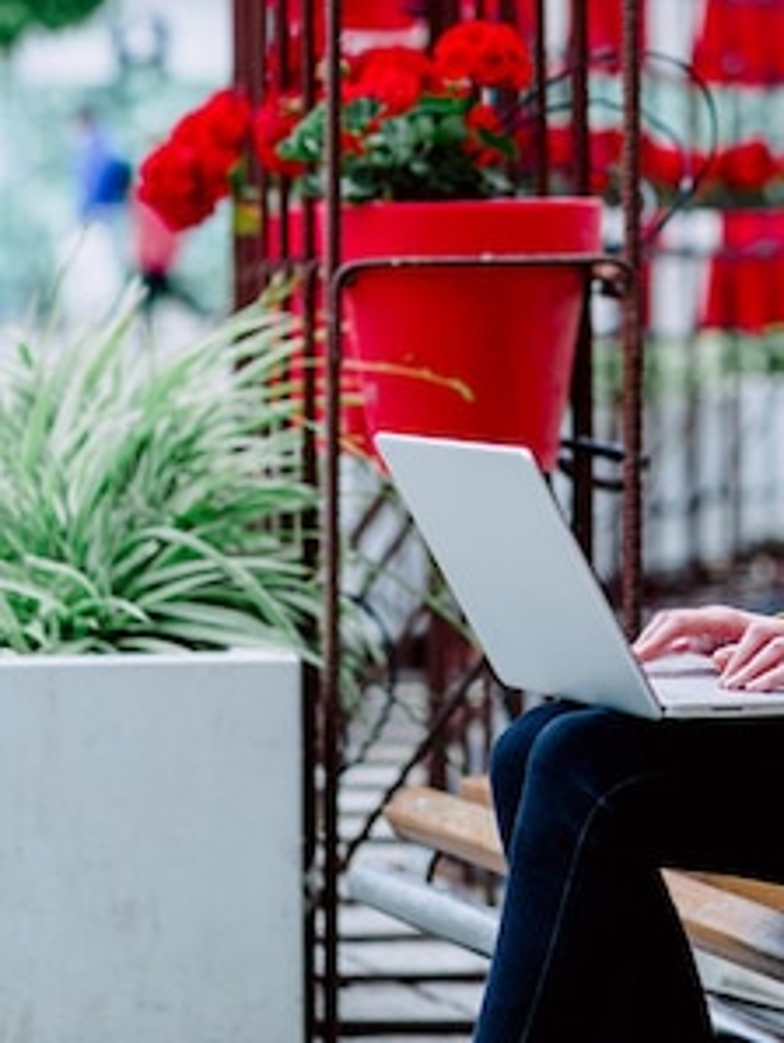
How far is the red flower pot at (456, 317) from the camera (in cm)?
660.1
